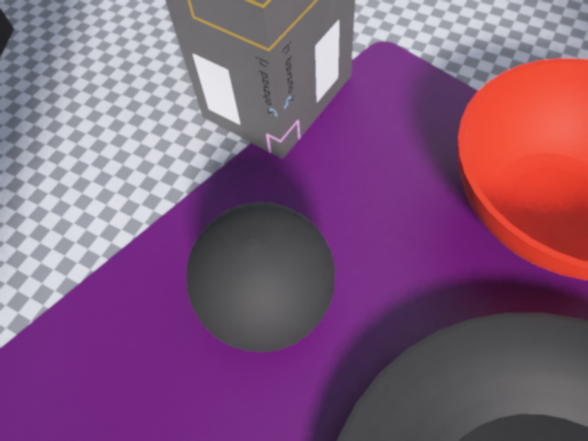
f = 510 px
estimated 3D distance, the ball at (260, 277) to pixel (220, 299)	1.9 cm
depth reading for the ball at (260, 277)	19.6 cm
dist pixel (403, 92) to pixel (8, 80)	26.9 cm
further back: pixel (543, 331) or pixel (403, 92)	Pixel (403, 92)
